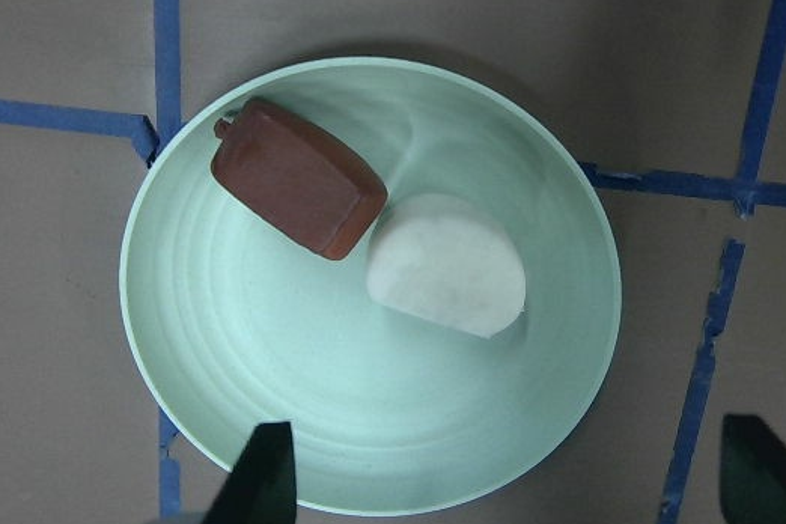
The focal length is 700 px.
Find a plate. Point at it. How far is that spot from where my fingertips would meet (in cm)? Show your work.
Where the fingertips would meet: pixel (502, 437), depth ≈ 16.0 cm
Plate: pixel (416, 414), depth ≈ 31.4 cm
Forward = object depth − fingertip depth = 31.4 − 16.0 = 15.4 cm
Right of the fingertips ≈ -2.7 cm
Down from the fingertips ≈ 4.6 cm
Straight-line distance = √(forward² + right² + down²) = √(15.4² + (-2.7)² + 4.6²) = 16.3 cm
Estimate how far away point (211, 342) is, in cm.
30.1
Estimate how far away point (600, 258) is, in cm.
27.7
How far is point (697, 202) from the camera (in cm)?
29.0
